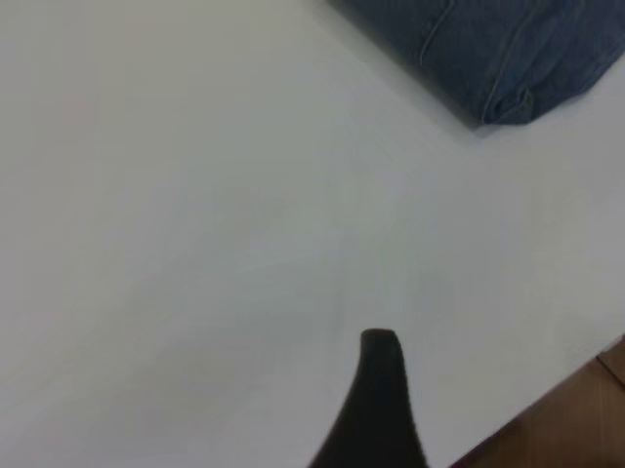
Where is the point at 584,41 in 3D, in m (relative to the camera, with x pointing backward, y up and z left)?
(-0.506, 0.168, -0.222)

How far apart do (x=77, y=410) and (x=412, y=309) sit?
24.5 cm

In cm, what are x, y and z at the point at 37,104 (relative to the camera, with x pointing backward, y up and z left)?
(-53.3, 12.1, 24.8)

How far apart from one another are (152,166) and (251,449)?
0.245 m

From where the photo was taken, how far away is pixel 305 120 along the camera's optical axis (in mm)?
519

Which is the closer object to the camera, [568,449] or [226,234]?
[226,234]

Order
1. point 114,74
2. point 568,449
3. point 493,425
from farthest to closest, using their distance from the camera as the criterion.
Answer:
1. point 568,449
2. point 114,74
3. point 493,425

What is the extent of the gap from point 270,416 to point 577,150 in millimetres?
328

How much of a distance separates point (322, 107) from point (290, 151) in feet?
0.175

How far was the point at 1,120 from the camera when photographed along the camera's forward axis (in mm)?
526

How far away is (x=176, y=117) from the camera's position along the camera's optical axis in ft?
1.716

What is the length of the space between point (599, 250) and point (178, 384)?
329mm

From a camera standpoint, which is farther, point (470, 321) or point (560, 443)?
point (560, 443)

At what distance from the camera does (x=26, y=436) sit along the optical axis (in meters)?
0.408

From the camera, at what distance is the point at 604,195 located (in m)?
0.482

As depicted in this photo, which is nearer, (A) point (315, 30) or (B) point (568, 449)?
(A) point (315, 30)

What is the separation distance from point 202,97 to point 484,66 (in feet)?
0.792

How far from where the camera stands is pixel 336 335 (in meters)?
0.434

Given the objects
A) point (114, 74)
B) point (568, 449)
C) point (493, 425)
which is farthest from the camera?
point (568, 449)

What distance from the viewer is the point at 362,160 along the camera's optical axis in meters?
0.500

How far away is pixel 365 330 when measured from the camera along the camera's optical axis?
435mm

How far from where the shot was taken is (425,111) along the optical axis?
0.521 metres

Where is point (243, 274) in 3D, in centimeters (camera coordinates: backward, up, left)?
(-45.6, -2.6, 5.8)
